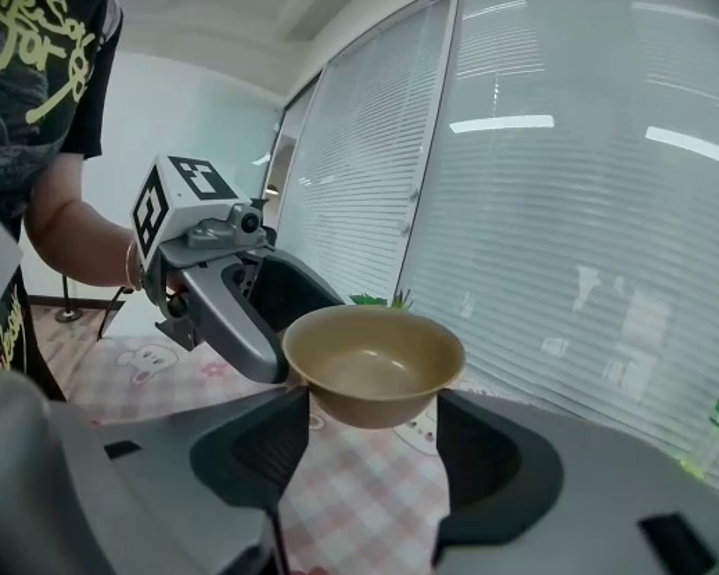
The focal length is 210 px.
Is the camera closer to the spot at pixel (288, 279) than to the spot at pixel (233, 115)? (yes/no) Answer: yes
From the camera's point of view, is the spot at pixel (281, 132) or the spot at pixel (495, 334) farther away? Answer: the spot at pixel (281, 132)
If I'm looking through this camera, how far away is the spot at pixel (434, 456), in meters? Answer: 0.199 meters
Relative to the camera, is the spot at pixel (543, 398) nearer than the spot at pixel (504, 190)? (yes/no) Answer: yes
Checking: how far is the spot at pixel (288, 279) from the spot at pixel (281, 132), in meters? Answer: 2.425 meters
